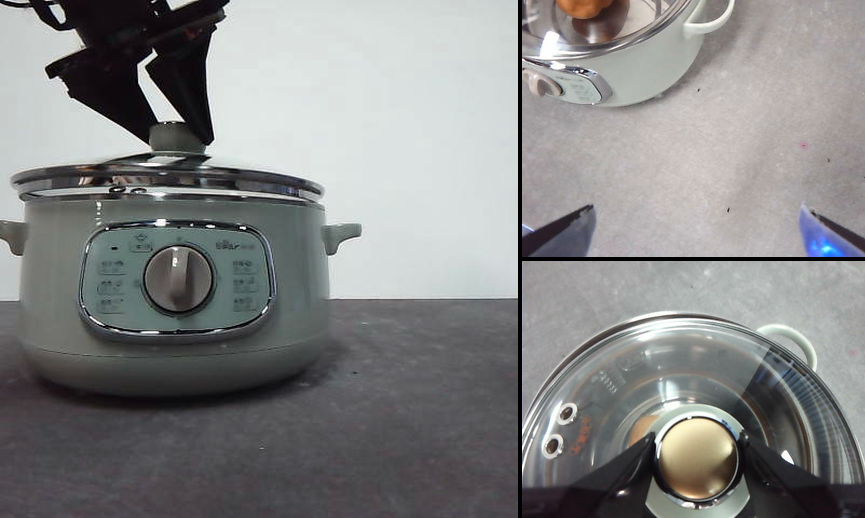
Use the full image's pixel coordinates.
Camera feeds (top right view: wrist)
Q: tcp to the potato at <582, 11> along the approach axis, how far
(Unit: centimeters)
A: 25.5 cm
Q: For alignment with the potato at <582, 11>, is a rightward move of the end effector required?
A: No
